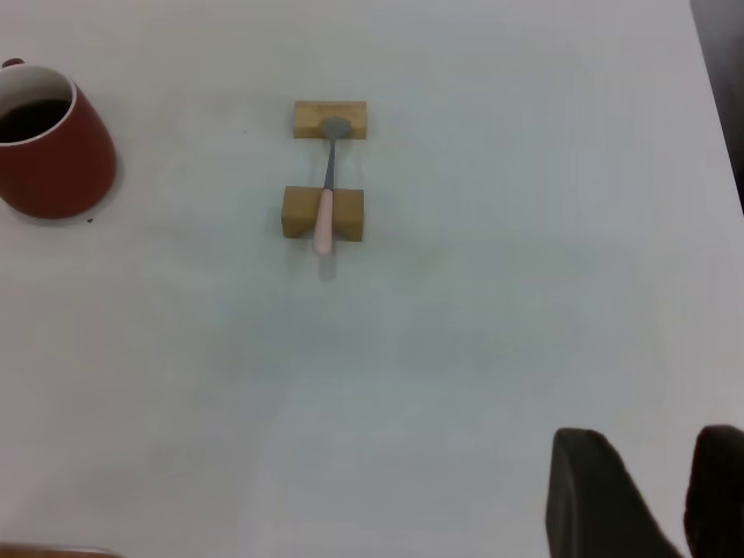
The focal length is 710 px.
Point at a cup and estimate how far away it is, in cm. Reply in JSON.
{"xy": [52, 163], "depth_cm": 51.2}
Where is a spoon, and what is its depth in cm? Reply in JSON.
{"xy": [326, 200], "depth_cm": 53.3}
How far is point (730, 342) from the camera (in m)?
0.523
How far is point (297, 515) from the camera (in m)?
0.451
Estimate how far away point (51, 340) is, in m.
0.509
